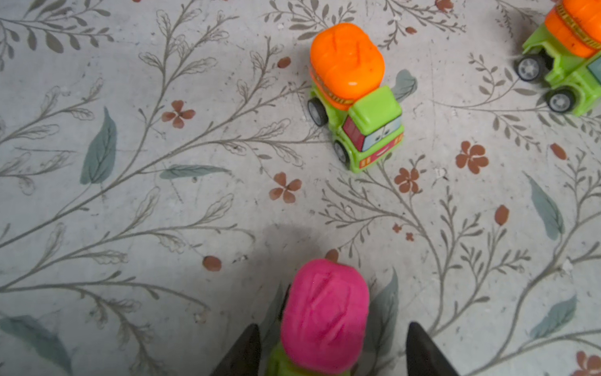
Which one is closer up, point x=516, y=54 or the pink drum located at x=324, y=315?
=> the pink drum located at x=324, y=315
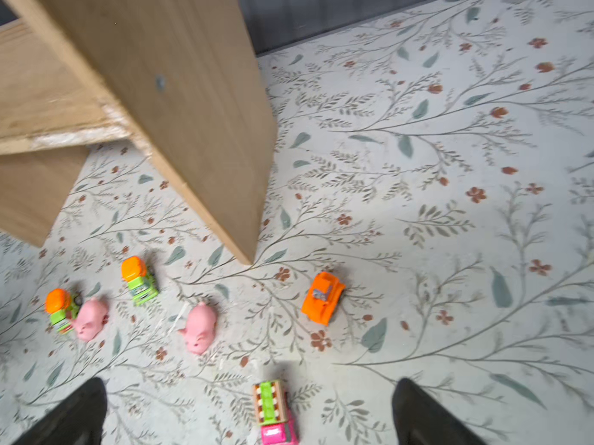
Which one is closer up, the pink-and-green truck located at x=274, y=417 or the orange car located at x=322, y=297?
=> the pink-and-green truck
